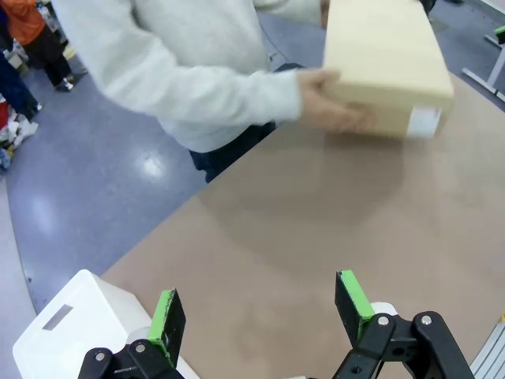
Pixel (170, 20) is 26 cm above the work surface.
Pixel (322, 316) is 0 cm above the work surface.
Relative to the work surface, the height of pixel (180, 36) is 23 cm.
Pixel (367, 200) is 0 cm above the work surface.
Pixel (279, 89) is 17 cm above the work surface.
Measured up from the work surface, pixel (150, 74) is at 24 cm.
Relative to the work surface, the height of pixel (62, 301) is 13 cm.
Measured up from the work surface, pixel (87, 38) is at 32 cm.
